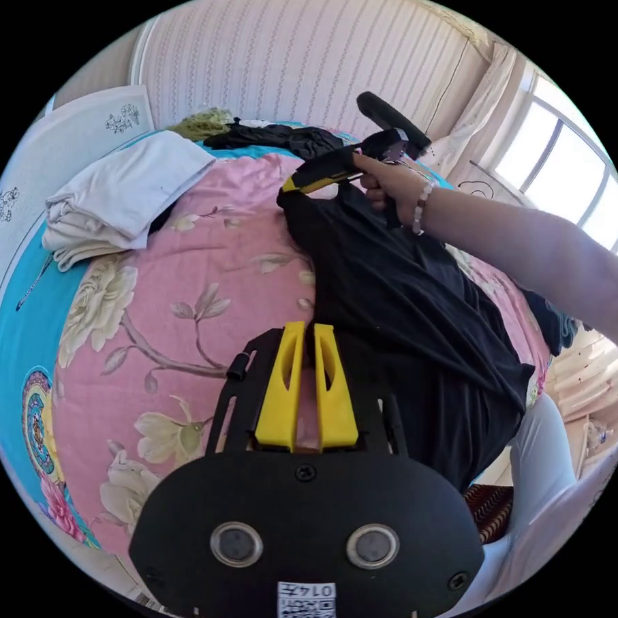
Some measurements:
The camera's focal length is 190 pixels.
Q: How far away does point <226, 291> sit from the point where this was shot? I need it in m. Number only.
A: 0.204
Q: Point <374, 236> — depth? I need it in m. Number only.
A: 0.314
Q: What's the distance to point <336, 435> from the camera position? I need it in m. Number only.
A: 0.058
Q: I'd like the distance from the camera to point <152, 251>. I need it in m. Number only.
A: 0.218
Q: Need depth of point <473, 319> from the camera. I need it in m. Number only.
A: 0.249
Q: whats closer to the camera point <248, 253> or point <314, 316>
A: point <314, 316>
